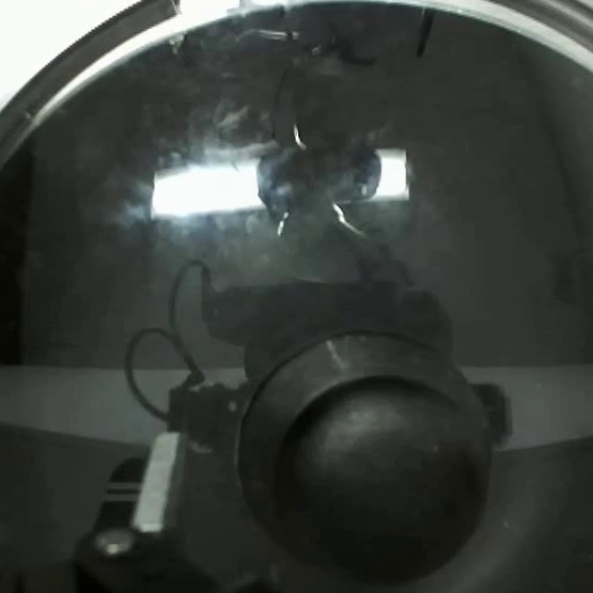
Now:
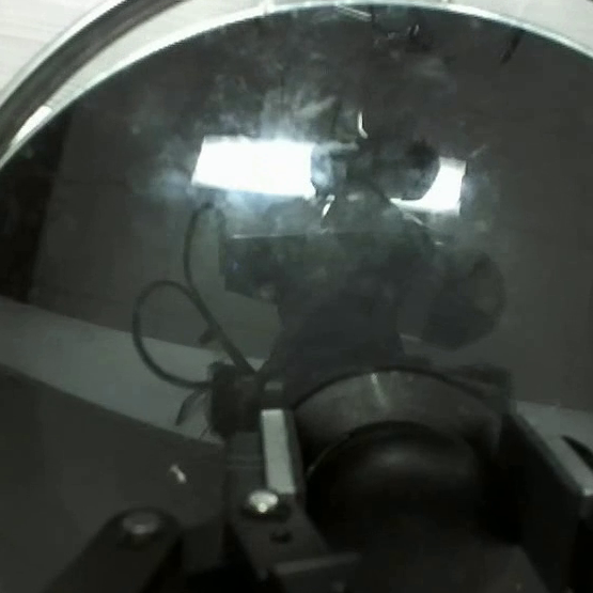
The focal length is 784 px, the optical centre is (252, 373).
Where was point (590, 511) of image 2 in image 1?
on the gripper
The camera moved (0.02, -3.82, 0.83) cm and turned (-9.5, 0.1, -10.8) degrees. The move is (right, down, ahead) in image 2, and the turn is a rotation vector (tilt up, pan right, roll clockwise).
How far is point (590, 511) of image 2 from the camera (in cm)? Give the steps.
Match in image 1: it moves with the camera, so can't triangulate
Depth ≈ 13.0 cm
